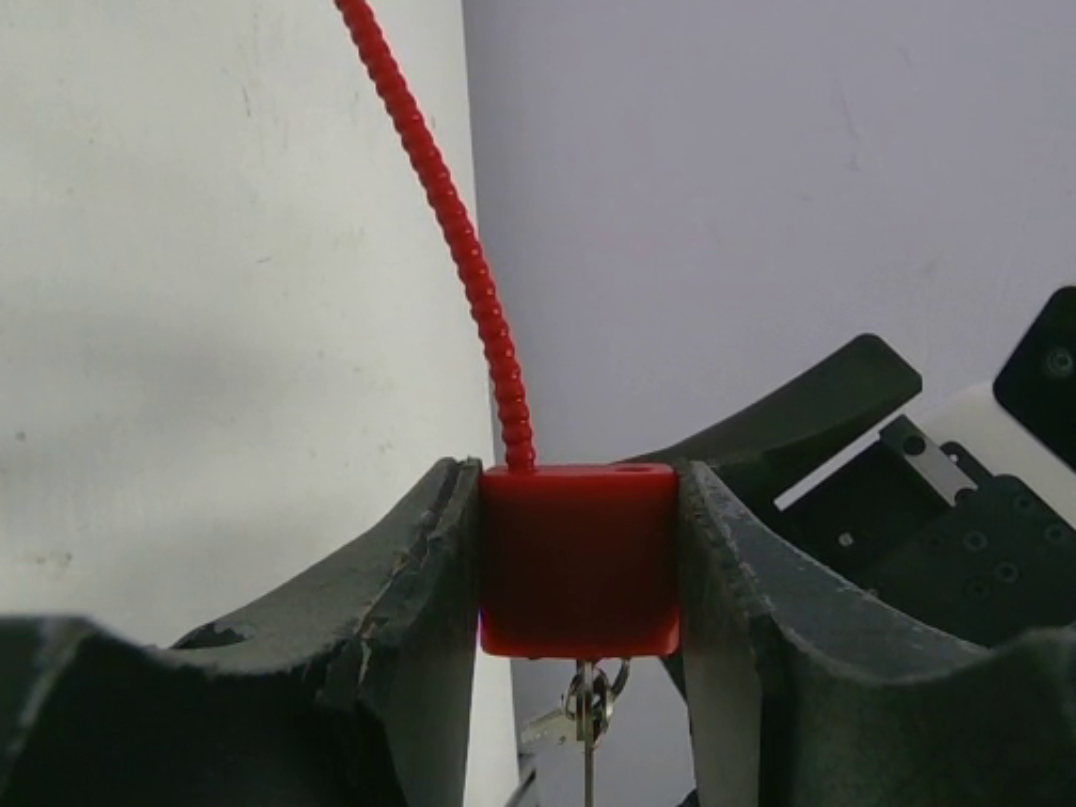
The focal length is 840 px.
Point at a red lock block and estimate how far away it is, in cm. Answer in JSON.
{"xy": [577, 539], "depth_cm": 13.8}
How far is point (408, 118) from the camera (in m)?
0.146
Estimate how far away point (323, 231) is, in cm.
41.6
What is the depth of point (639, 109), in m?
0.667
